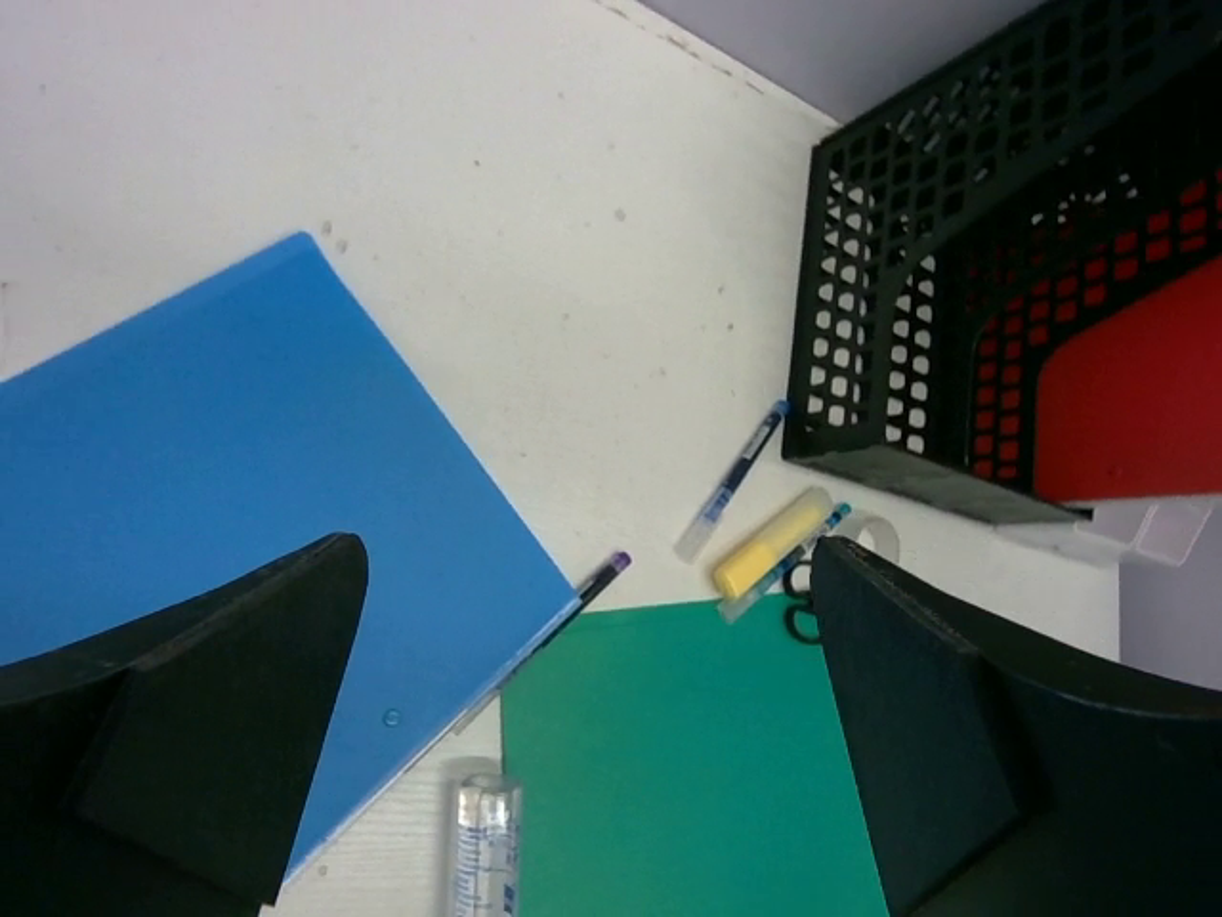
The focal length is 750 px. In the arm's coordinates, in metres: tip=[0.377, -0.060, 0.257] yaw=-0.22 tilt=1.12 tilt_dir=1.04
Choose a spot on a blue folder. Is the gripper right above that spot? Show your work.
Blue folder: pixel (239, 425)
Where the gripper would land: (332, 570)
Gap right in the picture ≈ -0.045 m
Gap up in the picture ≈ 0.068 m
Picture right, in the arm's axes = (cos(yaw), sin(yaw)) = (cos(-0.22), sin(-0.22)) = (0.976, -0.218)
Picture up, in the arm's axes = (-sin(yaw), cos(yaw)) = (0.218, 0.976)
Move = gap right × picture right + gap up × picture up = -0.045 × (0.976, -0.218) + 0.068 × (0.218, 0.976) = (-0.029, 0.076) m
Target = tip + move = (0.377, -0.060) + (-0.029, 0.076) = (0.348, 0.016) m
Distance to move = √((-0.029)² + 0.076²) = 0.081 m
Lined up (within 0.02 m)? 0.081 ≥ 0.02, so no
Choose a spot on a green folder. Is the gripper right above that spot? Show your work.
Green folder: pixel (676, 753)
Where the gripper would land: (332, 570)
Gap right in the picture ≈ 0.206 m
Gap up in the picture ≈ -0.112 m
Picture right, in the arm's axes = (cos(yaw), sin(yaw)) = (cos(-0.22), sin(-0.22)) = (0.976, -0.218)
Picture up, in the arm's axes = (-sin(yaw), cos(yaw)) = (0.218, 0.976)
Move = gap right × picture right + gap up × picture up = 0.206 × (0.976, -0.218) + (-0.112) × (0.218, 0.976) = (0.177, -0.154) m
Target = tip + move = (0.377, -0.060) + (0.177, -0.154) = (0.554, -0.214) m
Distance to move = √(0.177² + (-0.154)²) = 0.235 m
Lined up (within 0.02 m)? 0.235 ≥ 0.02, so no
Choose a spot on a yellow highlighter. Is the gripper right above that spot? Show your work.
Yellow highlighter: pixel (783, 533)
Where the gripper would land: (332, 570)
Gap right in the picture ≈ 0.290 m
Gap up in the picture ≈ 0.024 m
Picture right, in the arm's axes = (cos(yaw), sin(yaw)) = (cos(-0.22), sin(-0.22)) = (0.976, -0.218)
Picture up, in the arm's axes = (-sin(yaw), cos(yaw)) = (0.218, 0.976)
Move = gap right × picture right + gap up × picture up = 0.290 × (0.976, -0.218) + 0.024 × (0.218, 0.976) = (0.288, -0.040) m
Target = tip + move = (0.377, -0.060) + (0.288, -0.040) = (0.665, -0.100) m
Distance to move = √(0.288² + (-0.040)²) = 0.291 m
Lined up (within 0.02 m)? 0.291 ≥ 0.02, so no
